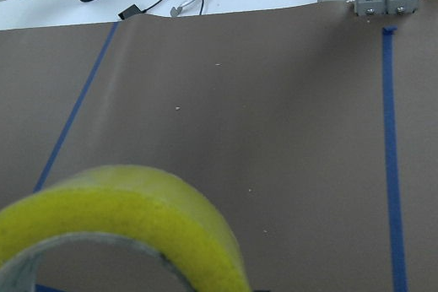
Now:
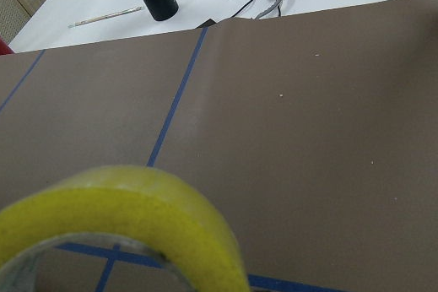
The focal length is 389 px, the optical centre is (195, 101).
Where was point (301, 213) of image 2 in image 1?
hidden
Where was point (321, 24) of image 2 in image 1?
[229, 27]
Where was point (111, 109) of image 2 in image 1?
[13, 110]
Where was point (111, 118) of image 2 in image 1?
[12, 121]
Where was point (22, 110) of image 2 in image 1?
out of view
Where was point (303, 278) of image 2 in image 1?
out of view
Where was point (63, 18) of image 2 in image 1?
out of view
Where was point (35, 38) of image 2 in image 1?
out of view
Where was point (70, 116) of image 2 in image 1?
out of view
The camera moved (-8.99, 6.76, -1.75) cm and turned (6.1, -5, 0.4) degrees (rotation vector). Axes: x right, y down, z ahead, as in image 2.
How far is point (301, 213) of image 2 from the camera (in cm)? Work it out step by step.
Same point in image 1: hidden, so can't triangulate
Estimated depth ≈ 39.2 cm
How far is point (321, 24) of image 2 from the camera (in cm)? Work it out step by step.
Same point in image 1: (229, 27)
Lens distortion: small
Without the rotation = (229, 27) rotated by (-6.1, 5, -0.4) degrees = (262, 68)
Shift in x = 262 - 321 = -59 px
Pixels from centre = 262 - 195 = 67 px
Depth = (focal length * move right - pixels from centre * move ahead) / shift = (389 * (-8.99) - 67 * (-1.75)) / (-59) = (-3497.11 - (-117.25)) / (-59) = -3379.86 / (-59) = 57.3 cm
